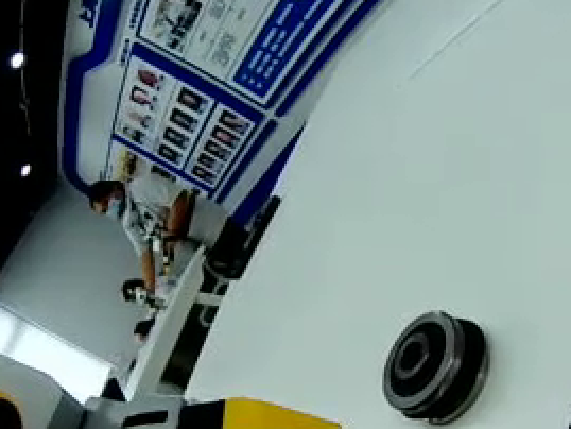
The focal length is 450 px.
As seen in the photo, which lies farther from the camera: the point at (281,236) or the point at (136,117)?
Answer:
the point at (136,117)
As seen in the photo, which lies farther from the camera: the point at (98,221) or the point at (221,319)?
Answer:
the point at (98,221)
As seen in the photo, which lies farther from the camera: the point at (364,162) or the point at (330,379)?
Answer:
the point at (364,162)
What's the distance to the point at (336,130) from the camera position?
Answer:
~65.4 cm
